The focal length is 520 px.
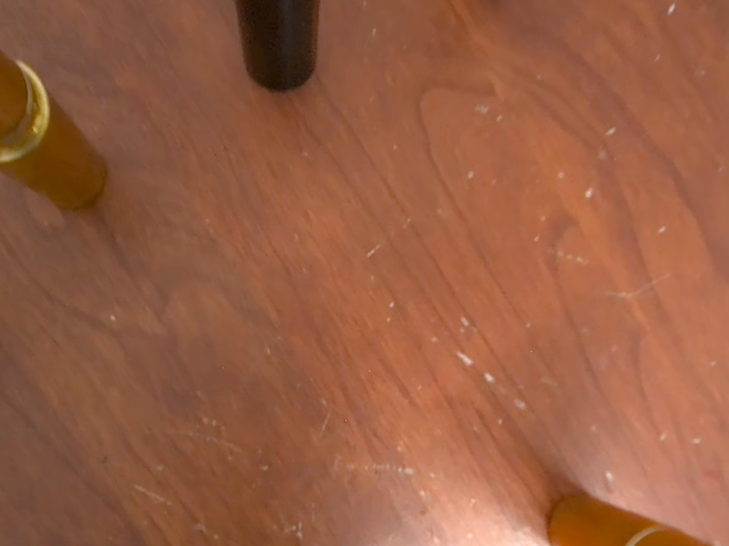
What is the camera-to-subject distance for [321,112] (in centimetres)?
15.1

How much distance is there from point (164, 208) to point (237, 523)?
0.267 feet

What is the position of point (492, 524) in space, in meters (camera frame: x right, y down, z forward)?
(0.035, 0.065, 0.139)

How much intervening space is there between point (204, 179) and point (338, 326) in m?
0.052

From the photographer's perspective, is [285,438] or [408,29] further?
[408,29]

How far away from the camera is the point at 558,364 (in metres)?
0.149

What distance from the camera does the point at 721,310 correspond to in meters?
0.158

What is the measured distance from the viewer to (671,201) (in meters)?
0.161

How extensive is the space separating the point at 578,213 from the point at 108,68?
0.441 ft

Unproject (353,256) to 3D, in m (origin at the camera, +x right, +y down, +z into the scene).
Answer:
(-0.004, -0.003, 0.146)

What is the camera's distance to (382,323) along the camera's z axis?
0.473 ft

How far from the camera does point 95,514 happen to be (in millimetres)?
126

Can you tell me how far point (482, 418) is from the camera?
0.144m

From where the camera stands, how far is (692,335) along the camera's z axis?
15.5 cm

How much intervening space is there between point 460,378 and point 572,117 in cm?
7.6

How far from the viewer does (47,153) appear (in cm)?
11.3

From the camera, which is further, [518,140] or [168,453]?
[518,140]

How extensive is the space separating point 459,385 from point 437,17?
0.316 ft

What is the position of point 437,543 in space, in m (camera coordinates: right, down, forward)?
(0.020, 0.069, 0.136)

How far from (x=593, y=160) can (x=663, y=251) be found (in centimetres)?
3.1

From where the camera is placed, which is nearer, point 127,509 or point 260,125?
point 127,509
